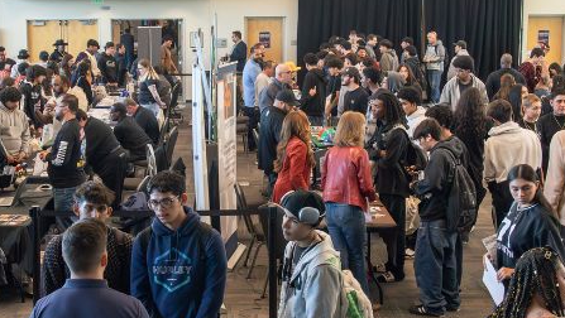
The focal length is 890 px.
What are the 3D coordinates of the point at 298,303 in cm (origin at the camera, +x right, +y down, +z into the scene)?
(6, 57, 351)

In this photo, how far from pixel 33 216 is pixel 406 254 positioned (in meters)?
3.83

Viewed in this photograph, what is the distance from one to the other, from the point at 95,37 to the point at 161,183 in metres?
14.7

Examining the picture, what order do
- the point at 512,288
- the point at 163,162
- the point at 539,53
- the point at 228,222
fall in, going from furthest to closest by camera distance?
the point at 539,53 > the point at 163,162 > the point at 228,222 > the point at 512,288

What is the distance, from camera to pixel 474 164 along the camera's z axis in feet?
22.7

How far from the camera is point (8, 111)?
8.03 metres

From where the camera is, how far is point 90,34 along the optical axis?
1772 cm

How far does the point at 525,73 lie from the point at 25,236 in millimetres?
7475

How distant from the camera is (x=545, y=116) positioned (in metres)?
8.00

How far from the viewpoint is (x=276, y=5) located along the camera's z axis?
18092 mm

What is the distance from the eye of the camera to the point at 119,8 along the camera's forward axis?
17.4m

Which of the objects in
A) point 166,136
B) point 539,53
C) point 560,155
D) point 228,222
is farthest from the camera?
point 539,53

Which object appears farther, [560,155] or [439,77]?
[439,77]

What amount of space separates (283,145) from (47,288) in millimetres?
3220

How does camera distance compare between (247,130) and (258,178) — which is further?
(247,130)

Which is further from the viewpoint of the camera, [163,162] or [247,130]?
[247,130]

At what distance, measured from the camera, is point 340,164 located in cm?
578

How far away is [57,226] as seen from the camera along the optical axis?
624 centimetres

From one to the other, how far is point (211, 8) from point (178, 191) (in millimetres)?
14551

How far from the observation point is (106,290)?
2.68m

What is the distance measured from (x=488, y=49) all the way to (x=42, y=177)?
1276cm

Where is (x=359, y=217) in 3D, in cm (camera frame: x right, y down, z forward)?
(50, 38, 589)

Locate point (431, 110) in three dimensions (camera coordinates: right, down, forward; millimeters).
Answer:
(1043, -343, 6410)
